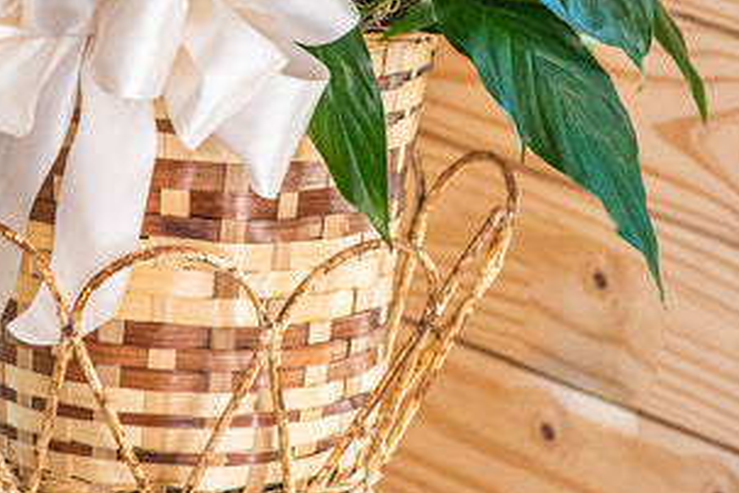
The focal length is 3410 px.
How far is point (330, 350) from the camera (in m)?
1.625
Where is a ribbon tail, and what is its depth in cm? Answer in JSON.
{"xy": [23, 172], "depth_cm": 158.2}
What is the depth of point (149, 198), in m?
1.592
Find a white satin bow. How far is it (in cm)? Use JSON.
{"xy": [101, 57], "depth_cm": 153.8}
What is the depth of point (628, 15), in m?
1.500
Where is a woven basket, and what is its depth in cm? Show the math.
Pixel: (213, 323)
Endpoints: (13, 469), (432, 45)
Span in pixels = √((432 - 13)² + (469 - 45)²) = 596 px
Physical span ≈ 28.1 cm
Distance from the camera = focal length × physical span / span in pixels = 3410 × 28.1 / 596 = 160.8 cm
